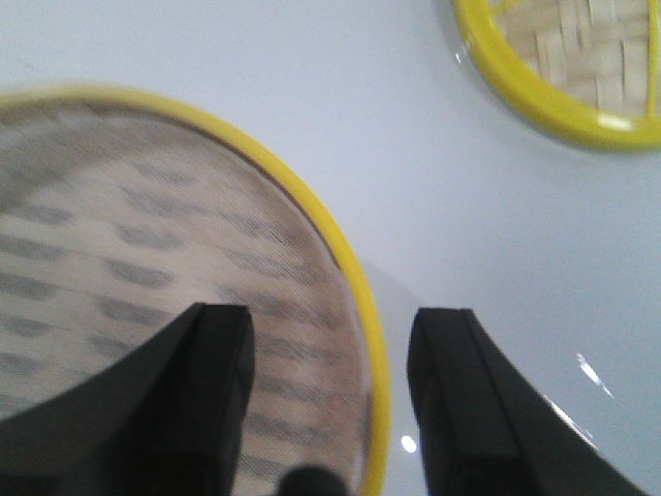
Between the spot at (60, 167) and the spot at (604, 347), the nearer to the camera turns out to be the spot at (60, 167).
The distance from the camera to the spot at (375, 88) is 32.6 cm.
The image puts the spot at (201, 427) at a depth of 7.8 cm.
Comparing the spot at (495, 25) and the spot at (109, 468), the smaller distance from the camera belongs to the spot at (109, 468).
